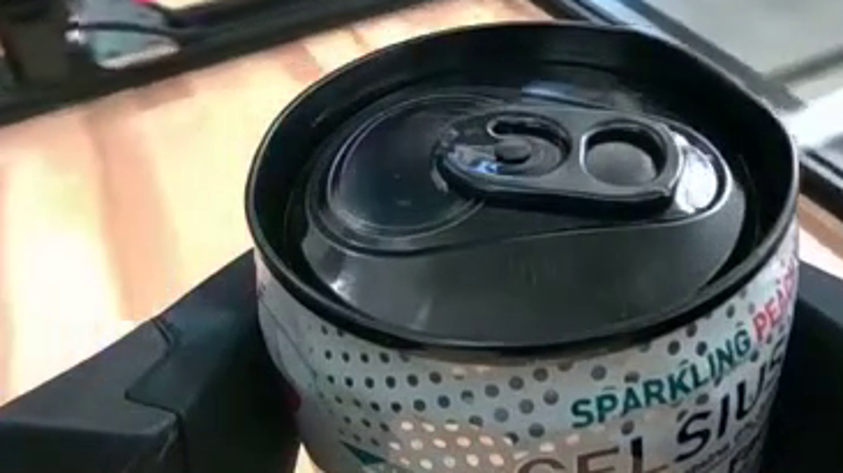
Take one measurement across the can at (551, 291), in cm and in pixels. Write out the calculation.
Actual span ≈ 5.2 cm
Opposite edges: (259, 291), (793, 291)
Span in the image = 793 - 259 = 534 px
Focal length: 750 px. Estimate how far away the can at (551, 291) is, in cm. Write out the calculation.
Depth = focal length × actual span / span in the image = 750 × 5.2 / 534 = 7.3 cm
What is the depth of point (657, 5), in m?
2.275
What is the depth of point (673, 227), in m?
0.073
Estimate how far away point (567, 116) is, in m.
0.086
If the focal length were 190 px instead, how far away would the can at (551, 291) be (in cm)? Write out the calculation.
Depth = focal length × actual span / span in the image = 190 × 5.2 / 534 = 1.9 cm
